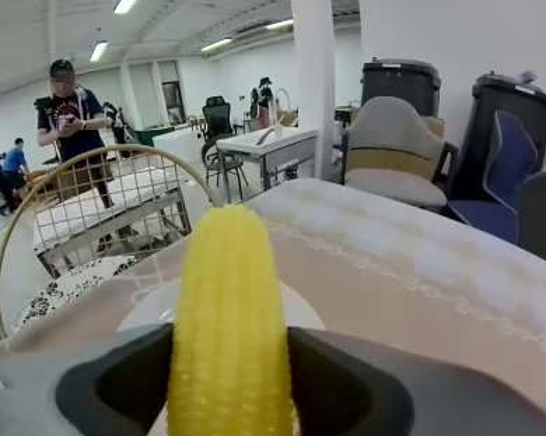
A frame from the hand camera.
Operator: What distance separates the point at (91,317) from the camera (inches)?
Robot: Around 5.2 inches.
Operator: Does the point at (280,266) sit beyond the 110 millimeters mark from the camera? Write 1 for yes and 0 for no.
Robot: 1
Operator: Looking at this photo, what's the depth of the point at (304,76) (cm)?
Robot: Roughly 152.4 centimeters from the viewpoint.
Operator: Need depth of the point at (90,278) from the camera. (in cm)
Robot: I'd estimate 36.4 centimeters.
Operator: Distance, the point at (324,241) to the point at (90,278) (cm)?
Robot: About 50.4 centimeters, straight-line.
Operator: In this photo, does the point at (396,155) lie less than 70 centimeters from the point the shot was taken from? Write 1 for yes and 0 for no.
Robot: 0
